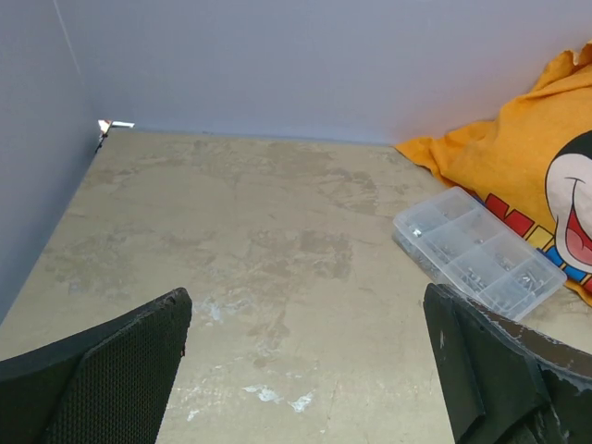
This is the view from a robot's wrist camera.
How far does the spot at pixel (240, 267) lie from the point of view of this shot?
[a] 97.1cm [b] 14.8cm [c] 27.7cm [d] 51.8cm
[d]
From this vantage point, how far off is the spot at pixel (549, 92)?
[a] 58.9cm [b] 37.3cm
[a]
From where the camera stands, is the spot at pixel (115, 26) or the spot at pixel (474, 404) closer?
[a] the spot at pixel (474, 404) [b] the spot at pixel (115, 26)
[a]
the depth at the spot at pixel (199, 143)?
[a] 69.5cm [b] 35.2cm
[a]
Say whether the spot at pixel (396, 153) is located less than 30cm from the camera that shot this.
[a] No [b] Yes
[a]
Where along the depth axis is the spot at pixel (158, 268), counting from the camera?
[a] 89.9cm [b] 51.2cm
[b]
